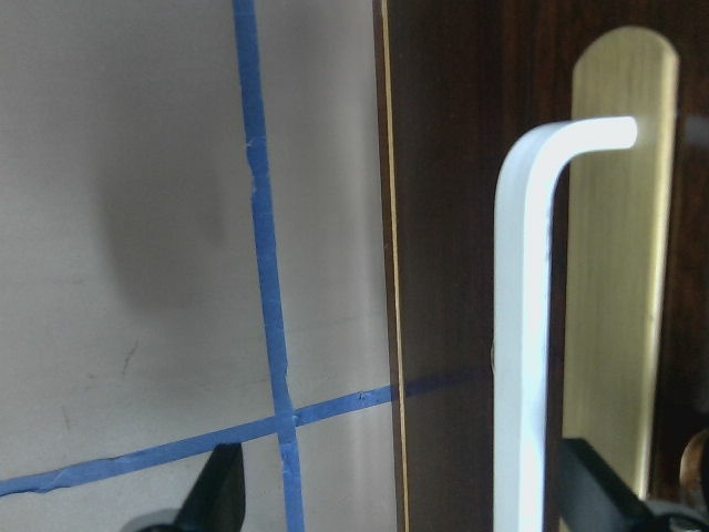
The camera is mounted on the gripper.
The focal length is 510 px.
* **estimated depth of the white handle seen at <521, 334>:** 12.5 cm.
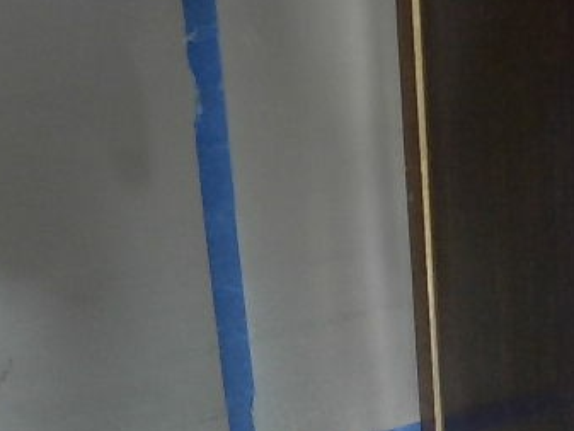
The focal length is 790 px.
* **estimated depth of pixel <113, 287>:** 24.3 cm.
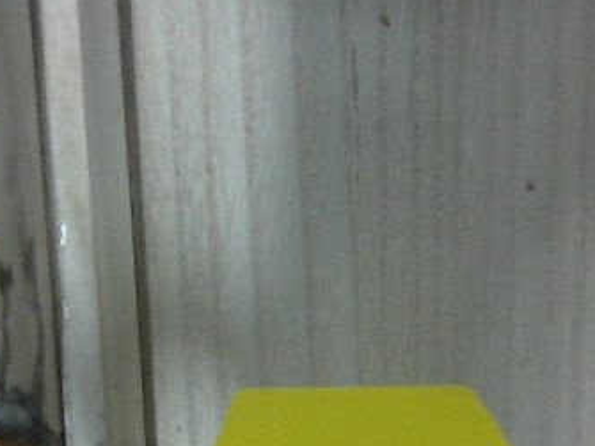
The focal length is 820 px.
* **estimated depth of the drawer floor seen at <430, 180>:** 20.4 cm.
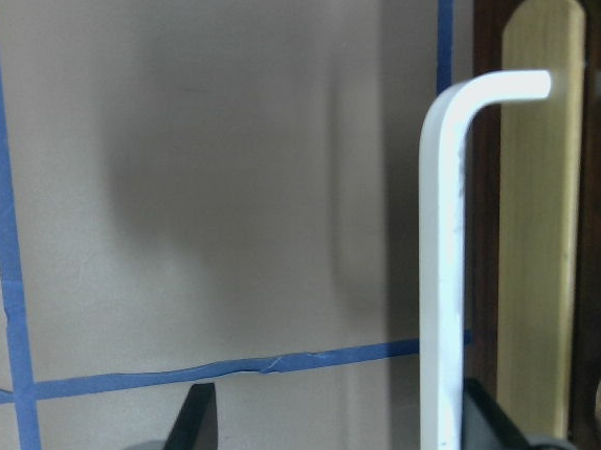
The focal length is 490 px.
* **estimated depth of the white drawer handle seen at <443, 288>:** 12.4 cm.
